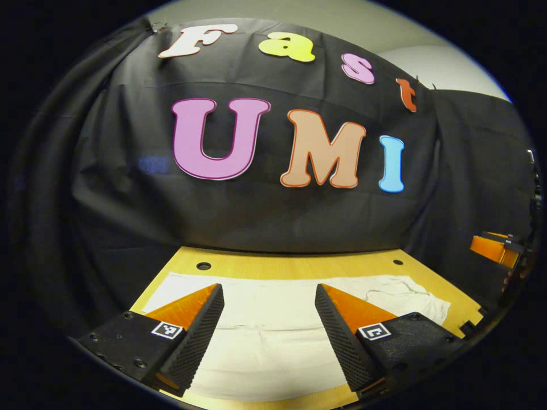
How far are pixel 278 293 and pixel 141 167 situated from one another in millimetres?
681

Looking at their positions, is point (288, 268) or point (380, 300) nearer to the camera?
point (380, 300)

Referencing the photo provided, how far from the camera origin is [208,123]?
1.677 ft

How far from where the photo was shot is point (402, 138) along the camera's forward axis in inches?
22.22

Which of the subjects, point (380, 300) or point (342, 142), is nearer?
point (380, 300)

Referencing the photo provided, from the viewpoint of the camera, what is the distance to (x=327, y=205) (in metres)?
0.64

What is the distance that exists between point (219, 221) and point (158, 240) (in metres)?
0.31

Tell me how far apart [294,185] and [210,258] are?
456 mm

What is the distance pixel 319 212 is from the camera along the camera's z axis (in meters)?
0.65

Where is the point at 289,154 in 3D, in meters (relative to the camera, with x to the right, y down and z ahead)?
(0.053, -0.187, 0.573)

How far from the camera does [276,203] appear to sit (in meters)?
0.62

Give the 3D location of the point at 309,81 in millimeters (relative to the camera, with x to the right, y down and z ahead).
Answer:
(132, -510, 507)

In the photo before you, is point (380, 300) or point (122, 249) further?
point (122, 249)

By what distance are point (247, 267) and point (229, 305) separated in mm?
229

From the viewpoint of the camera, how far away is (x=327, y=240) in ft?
2.26

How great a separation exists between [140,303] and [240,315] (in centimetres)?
29.0

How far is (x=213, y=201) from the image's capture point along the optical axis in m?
0.60

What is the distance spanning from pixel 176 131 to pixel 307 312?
29.21 inches

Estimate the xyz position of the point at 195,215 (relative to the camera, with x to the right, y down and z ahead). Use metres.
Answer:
(-0.283, 0.043, 0.620)

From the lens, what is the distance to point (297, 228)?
26.43 inches

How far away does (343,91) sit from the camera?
0.52 meters
